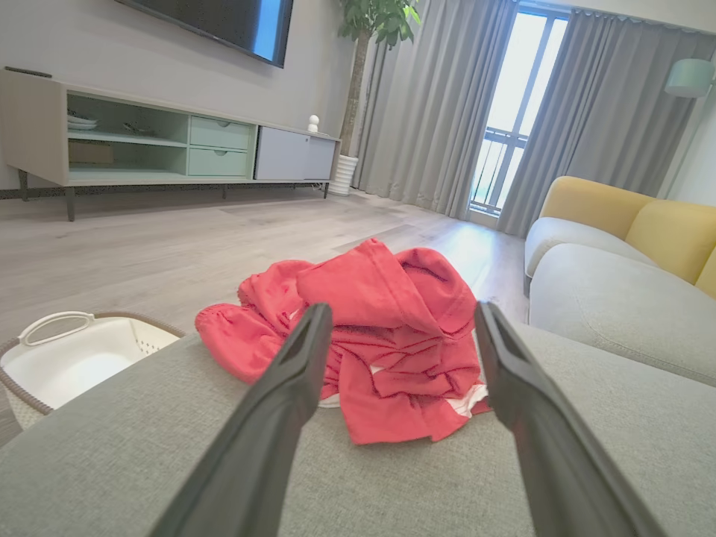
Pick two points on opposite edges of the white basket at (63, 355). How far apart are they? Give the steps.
True span ~ 23.6 cm
Edges: (5, 389), (135, 314)
Span in the image = sqrt((135 - 5)**2 + (389 - 314)**2) = 150 px
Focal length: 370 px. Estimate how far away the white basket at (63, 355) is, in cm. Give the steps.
Distance = focal length * true span / span in the image = 370 * 23.6 / 150 = 58.2 cm
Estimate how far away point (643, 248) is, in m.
2.143
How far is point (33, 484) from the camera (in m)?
0.191
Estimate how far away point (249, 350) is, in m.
0.293
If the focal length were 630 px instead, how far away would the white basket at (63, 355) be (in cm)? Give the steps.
Distance = focal length * true span / span in the image = 630 * 23.6 / 150 = 99.1 cm
